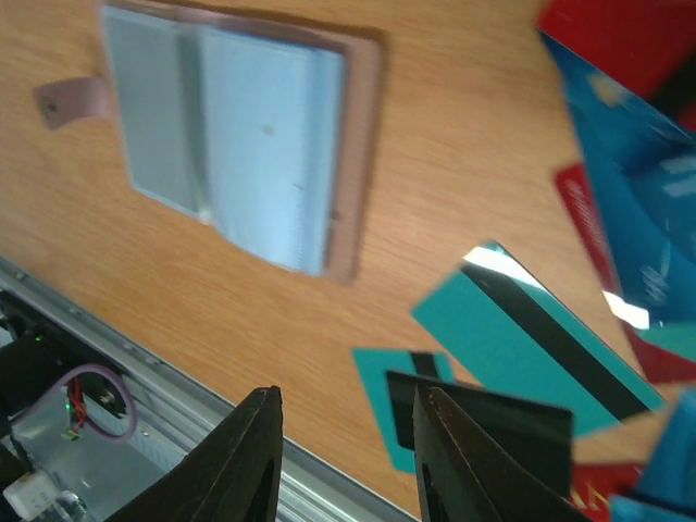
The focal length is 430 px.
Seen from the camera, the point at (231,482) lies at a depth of 61 mm.
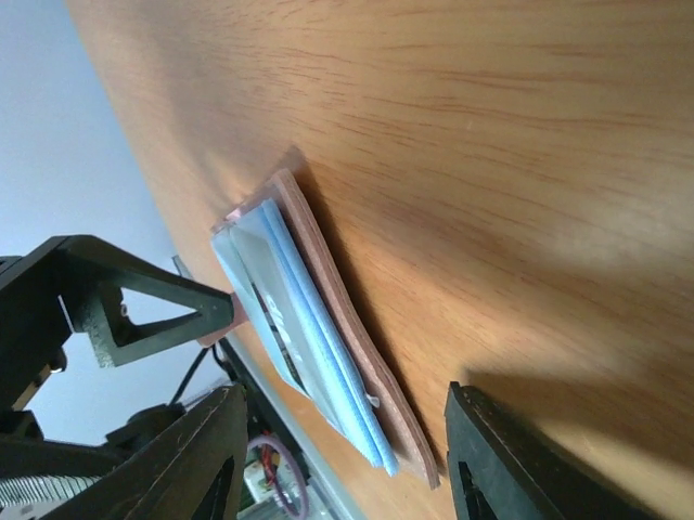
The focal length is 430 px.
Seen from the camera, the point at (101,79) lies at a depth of 447 mm.
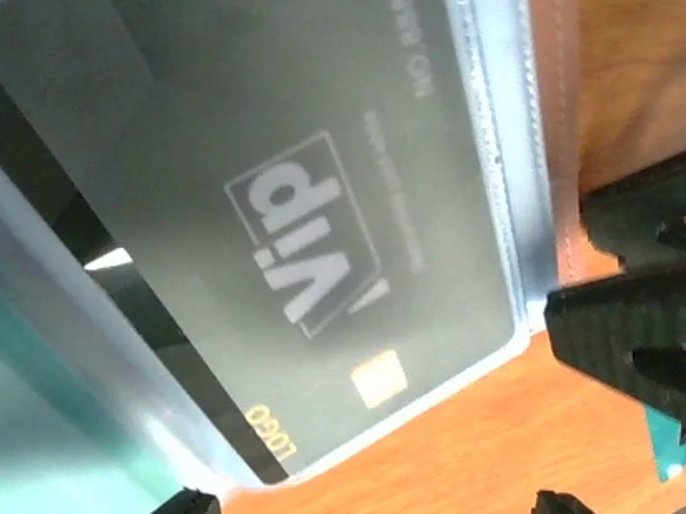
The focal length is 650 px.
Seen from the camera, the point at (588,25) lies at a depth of 108 mm.
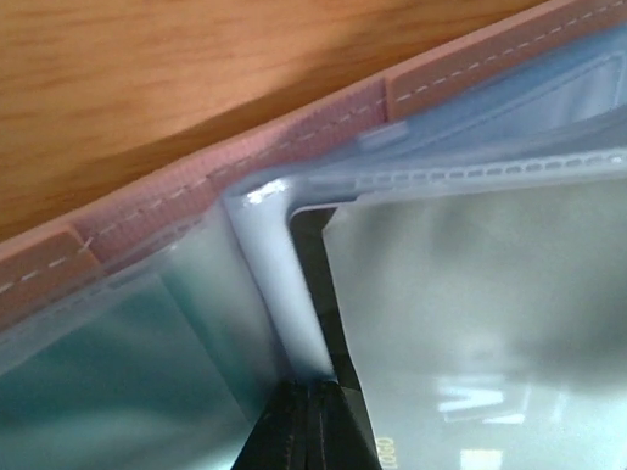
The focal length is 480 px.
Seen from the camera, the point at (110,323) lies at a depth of 65 mm.
